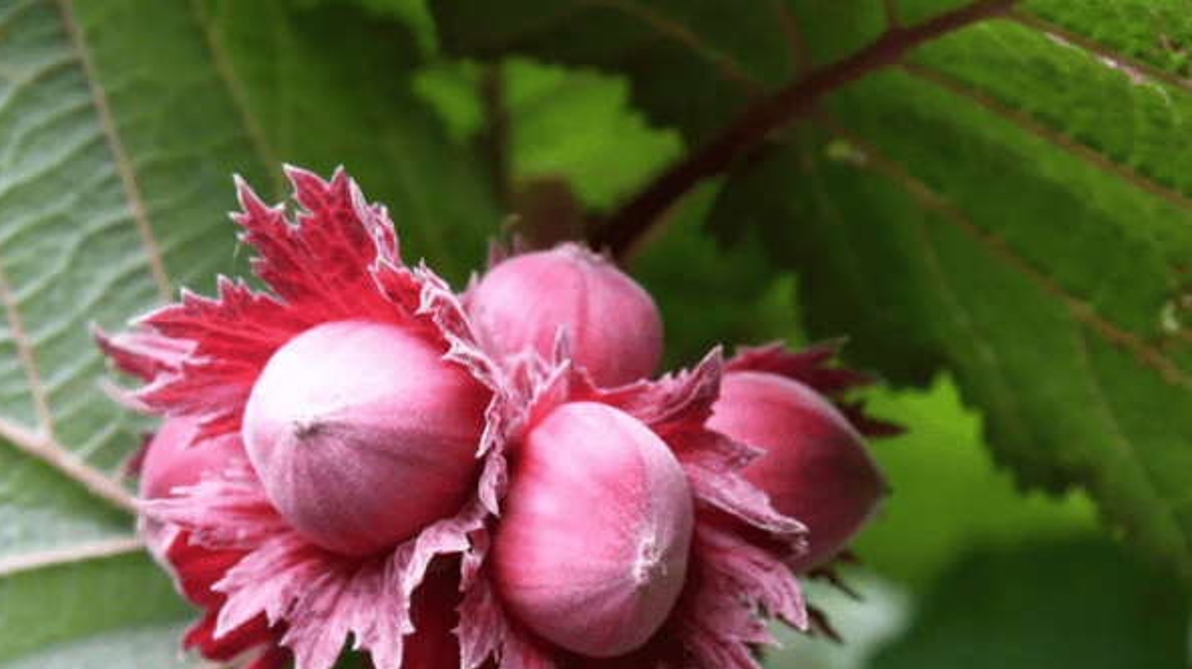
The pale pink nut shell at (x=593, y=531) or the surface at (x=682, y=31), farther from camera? The surface at (x=682, y=31)
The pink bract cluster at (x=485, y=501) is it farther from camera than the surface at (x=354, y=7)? Nope
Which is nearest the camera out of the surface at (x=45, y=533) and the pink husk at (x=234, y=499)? The pink husk at (x=234, y=499)
